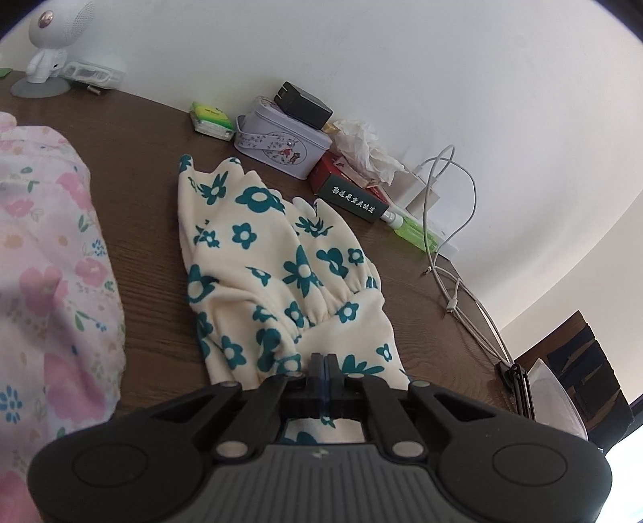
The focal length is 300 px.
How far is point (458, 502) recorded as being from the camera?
41mm

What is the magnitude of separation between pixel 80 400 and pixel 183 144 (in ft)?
0.864

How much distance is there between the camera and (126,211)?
15.9 cm

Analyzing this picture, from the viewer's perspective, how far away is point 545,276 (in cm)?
85.4

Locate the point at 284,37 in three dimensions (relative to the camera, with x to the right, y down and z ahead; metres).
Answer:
(-0.047, -0.312, 0.271)

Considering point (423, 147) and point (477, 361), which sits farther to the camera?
point (423, 147)

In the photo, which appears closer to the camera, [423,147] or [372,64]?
[372,64]

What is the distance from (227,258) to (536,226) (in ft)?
2.653

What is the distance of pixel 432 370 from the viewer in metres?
0.256

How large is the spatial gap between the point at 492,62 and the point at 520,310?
3.142 feet

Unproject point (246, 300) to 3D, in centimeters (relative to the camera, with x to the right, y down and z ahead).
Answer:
(-3.4, 0.5, 13.3)

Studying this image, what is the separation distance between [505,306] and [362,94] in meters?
0.898

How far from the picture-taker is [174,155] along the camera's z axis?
0.756 feet

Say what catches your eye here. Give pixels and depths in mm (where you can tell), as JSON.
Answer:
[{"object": "tin box", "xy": [281, 141], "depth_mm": 311}, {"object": "red-green box", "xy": [353, 193], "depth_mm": 362}, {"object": "white figurine", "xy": [48, 48]}, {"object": "pink floral garment", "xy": [48, 261]}]

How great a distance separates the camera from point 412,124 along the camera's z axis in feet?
1.306

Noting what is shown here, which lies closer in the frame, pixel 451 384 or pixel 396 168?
pixel 451 384

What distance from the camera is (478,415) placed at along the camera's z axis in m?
0.072

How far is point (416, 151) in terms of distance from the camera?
1.430 feet
